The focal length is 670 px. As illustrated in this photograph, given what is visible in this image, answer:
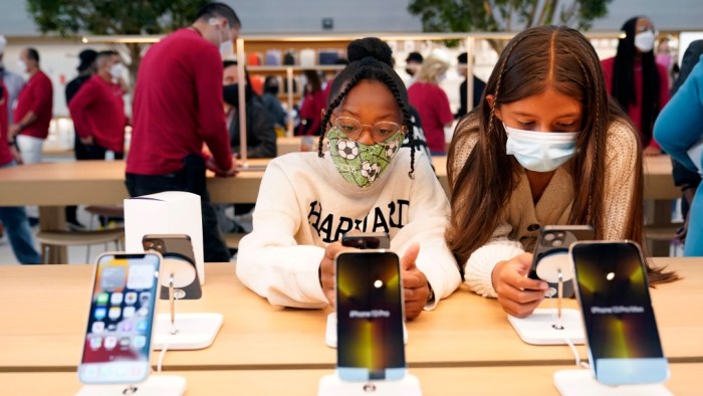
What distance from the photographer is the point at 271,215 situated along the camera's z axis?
4.57ft

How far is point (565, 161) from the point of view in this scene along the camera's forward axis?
56.1 inches

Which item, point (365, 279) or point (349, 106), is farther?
point (349, 106)

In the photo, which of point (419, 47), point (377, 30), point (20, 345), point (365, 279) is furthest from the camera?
point (377, 30)

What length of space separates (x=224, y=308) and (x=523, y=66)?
766mm

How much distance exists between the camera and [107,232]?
3.52 meters

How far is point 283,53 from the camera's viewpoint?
9000mm

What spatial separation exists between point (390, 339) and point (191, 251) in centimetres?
38

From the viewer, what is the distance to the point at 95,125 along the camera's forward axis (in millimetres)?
5836

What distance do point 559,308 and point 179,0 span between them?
27.6ft

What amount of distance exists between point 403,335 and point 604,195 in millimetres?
696

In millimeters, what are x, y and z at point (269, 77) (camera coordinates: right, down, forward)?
(-989, -1451, 8125)

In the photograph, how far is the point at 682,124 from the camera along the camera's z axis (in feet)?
6.39

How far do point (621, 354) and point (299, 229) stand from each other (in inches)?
30.8

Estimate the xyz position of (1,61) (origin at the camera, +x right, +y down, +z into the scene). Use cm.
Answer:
(-299, -116, 575)

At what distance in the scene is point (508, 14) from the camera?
26.2 feet

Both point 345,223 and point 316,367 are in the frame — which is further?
point 345,223

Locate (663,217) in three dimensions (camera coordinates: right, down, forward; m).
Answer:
(1.74, 0.11, 3.75)

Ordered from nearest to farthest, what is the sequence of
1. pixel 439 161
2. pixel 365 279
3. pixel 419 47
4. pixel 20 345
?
pixel 365 279, pixel 20 345, pixel 439 161, pixel 419 47

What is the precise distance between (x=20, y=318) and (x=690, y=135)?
1.81 meters

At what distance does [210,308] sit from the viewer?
4.21 feet

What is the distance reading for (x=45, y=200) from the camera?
3285 mm

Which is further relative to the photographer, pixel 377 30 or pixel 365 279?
pixel 377 30
